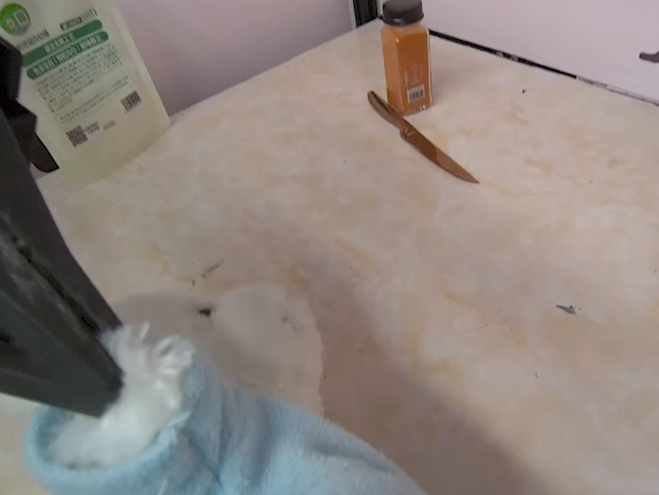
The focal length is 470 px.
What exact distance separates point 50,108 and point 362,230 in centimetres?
33.0

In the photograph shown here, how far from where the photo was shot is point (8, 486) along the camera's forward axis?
0.322 meters

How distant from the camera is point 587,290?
0.325 m

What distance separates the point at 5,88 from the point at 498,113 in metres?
0.464

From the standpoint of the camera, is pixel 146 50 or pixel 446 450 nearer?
pixel 446 450

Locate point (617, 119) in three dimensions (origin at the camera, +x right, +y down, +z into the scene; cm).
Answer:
(30.8, -12.8, 46.6)

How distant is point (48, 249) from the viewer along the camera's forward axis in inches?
5.20

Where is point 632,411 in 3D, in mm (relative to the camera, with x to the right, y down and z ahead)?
(184, 93, 257)

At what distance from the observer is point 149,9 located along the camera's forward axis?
0.652 meters

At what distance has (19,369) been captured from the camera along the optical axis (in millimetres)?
134

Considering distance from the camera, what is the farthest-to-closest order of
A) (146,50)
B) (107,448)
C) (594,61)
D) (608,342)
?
(146,50), (594,61), (608,342), (107,448)

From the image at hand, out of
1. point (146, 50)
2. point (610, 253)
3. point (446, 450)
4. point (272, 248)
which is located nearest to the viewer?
point (446, 450)

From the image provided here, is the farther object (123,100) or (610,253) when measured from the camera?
(123,100)

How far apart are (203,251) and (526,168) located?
1.018ft

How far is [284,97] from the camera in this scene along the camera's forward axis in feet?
2.077

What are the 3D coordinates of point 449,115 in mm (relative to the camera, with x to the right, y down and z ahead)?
(140, -140, 529)

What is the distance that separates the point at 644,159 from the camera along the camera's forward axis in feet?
1.354

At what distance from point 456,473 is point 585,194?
0.879 ft

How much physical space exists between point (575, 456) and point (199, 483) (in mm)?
218

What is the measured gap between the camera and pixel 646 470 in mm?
234

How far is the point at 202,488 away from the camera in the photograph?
13.0cm

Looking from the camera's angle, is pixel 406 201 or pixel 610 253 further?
pixel 406 201

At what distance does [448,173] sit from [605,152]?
0.155m
